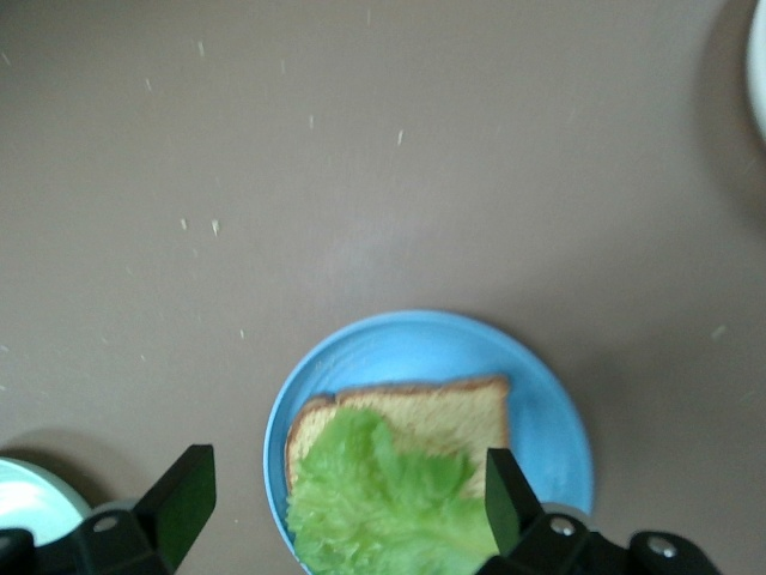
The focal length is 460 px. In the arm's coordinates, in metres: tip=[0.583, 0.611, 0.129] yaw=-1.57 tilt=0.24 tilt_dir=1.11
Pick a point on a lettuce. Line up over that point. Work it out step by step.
Lettuce: at (376, 509)
Where the gripper would land: (405, 391)
Gap right in the image ≈ -0.014 m
Gap up in the image ≈ -0.063 m
Image right, in the arm's axes = (cos(yaw), sin(yaw)) = (cos(-1.57), sin(-1.57)) = (0.001, -1.000)
Image up, in the arm's axes = (-sin(yaw), cos(yaw)) = (1.000, 0.001)
Move = gap right × image right + gap up × image up = -0.014 × (0.001, -1.000) + (-0.063) × (1.000, 0.001) = (-0.063, 0.014) m
Target = tip + move = (0.583, 0.611) + (-0.063, 0.014) = (0.520, 0.625) m
Length of the move = √((-0.063)² + 0.014²) = 0.065 m
Lined up to begin with (within 0.02 m)? 0.065 ≥ 0.02, so no
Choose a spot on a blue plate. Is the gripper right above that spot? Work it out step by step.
Blue plate: at (400, 346)
Where the gripper would land: (405, 391)
Gap right in the image ≈ -0.005 m
Gap up in the image ≈ 0.024 m
Image right, in the arm's axes = (cos(yaw), sin(yaw)) = (cos(-1.57), sin(-1.57)) = (0.001, -1.000)
Image up, in the arm's axes = (-sin(yaw), cos(yaw)) = (1.000, 0.001)
Move = gap right × image right + gap up × image up = -0.005 × (0.001, -1.000) + 0.024 × (1.000, 0.001) = (0.024, 0.005) m
Target = tip + move = (0.583, 0.611) + (0.024, 0.005) = (0.607, 0.616) m
Length of the move = √(0.024² + 0.005²) = 0.025 m
Lined up (within 0.02 m)? 0.025 ≥ 0.02, so no
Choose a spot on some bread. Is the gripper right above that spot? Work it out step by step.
Bread: at (437, 418)
Where the gripper would land: (405, 391)
Gap right in the image ≈ 0.018 m
Gap up in the image ≈ -0.015 m
Image right, in the arm's axes = (cos(yaw), sin(yaw)) = (cos(-1.57), sin(-1.57)) = (0.001, -1.000)
Image up, in the arm's axes = (-sin(yaw), cos(yaw)) = (1.000, 0.001)
Move = gap right × image right + gap up × image up = 0.018 × (0.001, -1.000) + (-0.015) × (1.000, 0.001) = (-0.015, -0.018) m
Target = tip + move = (0.583, 0.611) + (-0.015, -0.018) = (0.568, 0.593) m
Length of the move = √((-0.015)² + (-0.018)²) = 0.023 m
Lined up (within 0.02 m)? 0.023 ≥ 0.02, so no
